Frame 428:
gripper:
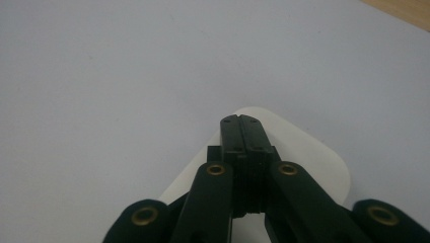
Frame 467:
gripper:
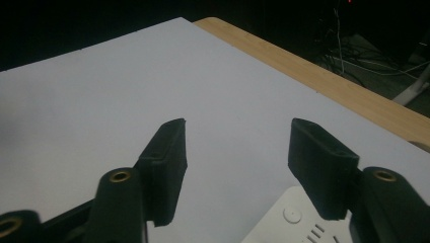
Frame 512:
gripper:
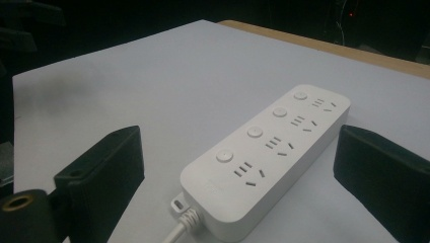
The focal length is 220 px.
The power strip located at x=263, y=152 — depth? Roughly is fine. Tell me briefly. Approximately 20 centimetres.
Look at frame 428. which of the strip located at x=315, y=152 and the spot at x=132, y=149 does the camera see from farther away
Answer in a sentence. The spot at x=132, y=149 is further away.
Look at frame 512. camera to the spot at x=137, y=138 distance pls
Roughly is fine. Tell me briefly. Estimated at 8 centimetres.
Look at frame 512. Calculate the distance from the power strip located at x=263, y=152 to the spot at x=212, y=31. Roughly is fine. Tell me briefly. Roughly 48 centimetres in a straight line.
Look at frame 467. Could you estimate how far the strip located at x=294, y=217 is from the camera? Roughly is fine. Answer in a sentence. It's 18 centimetres away.
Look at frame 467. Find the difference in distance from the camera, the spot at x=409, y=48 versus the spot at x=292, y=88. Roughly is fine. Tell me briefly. About 110 centimetres.
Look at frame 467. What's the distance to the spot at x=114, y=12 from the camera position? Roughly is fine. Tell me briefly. About 55 centimetres from the camera.
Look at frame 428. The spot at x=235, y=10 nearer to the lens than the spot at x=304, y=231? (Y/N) N
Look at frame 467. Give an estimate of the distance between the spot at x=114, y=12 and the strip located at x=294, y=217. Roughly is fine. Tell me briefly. Just about 60 centimetres.
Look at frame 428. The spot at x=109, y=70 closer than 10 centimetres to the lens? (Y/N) N
